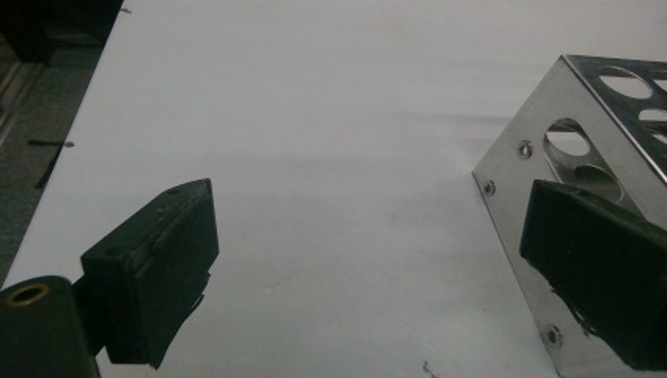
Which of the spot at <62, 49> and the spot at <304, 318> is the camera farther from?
The spot at <62, 49>
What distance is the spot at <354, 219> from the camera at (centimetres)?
16.1 cm
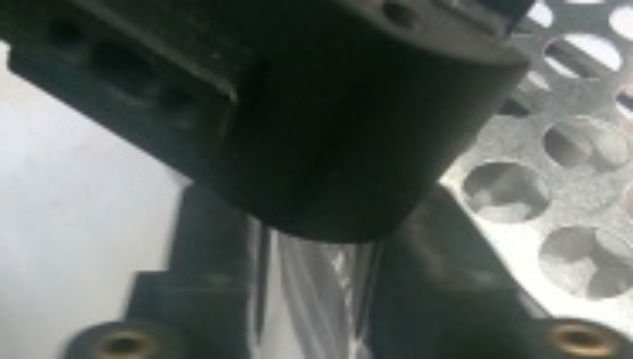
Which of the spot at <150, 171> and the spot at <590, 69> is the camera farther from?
The spot at <150, 171>
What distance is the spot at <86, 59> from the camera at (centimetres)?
6.8 cm
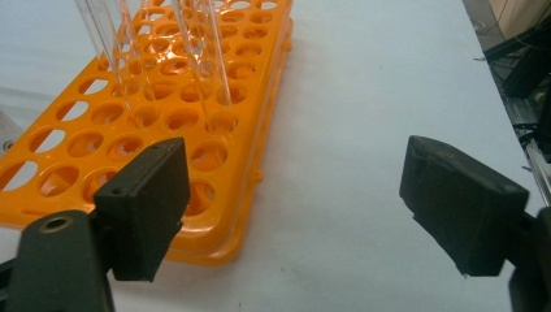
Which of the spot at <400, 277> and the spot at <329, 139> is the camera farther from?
The spot at <329, 139>
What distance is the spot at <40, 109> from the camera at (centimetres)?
23.8 cm
